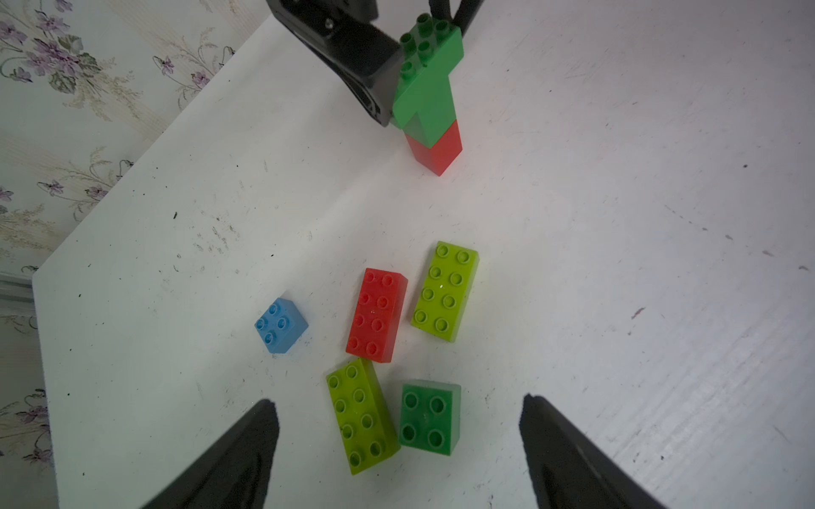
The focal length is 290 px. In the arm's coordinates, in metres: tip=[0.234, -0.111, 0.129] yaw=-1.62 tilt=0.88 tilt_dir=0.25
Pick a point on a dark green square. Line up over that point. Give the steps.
Dark green square: at (429, 416)
Spot straight below the gripper: (452, 391)
Offset right in the picture ≈ -0.014 m
Offset up in the picture ≈ -0.013 m
Picture right, in the arm's axes = (cos(yaw), sin(yaw)) = (cos(-1.62), sin(-1.62)) = (-0.049, -0.999)
Picture up, in the arm's axes = (-sin(yaw), cos(yaw)) = (0.999, -0.049)
Move = offset right * picture right + offset up * picture up = -0.014 * (-0.049, -0.999) + (-0.013) * (0.999, -0.049) = (-0.012, 0.015) m
Target = tip + move = (0.234, -0.111) + (-0.012, 0.015) = (0.222, -0.096) m
Distance to move = sqrt((-0.012)^2 + 0.015^2) = 0.019 m
Lined up before moving (within 0.02 m)? 0.019 < 0.02, so yes
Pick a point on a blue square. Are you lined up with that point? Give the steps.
Blue square: at (280, 325)
Spot straight below the gripper: (452, 391)
Offset right in the picture ≈ -0.146 m
Offset up in the picture ≈ 0.044 m
Picture right, in the arm's axes = (cos(yaw), sin(yaw)) = (cos(-1.62), sin(-1.62)) = (-0.049, -0.999)
Picture up, in the arm's axes = (-sin(yaw), cos(yaw)) = (0.999, -0.049)
Move = offset right * picture right + offset up * picture up = -0.146 * (-0.049, -0.999) + 0.044 * (0.999, -0.049) = (0.051, 0.144) m
Target = tip + move = (0.234, -0.111) + (0.051, 0.144) = (0.285, 0.033) m
Distance to move = sqrt(0.051^2 + 0.144^2) = 0.153 m
Lined up (within 0.02 m)? 0.153 >= 0.02, so no
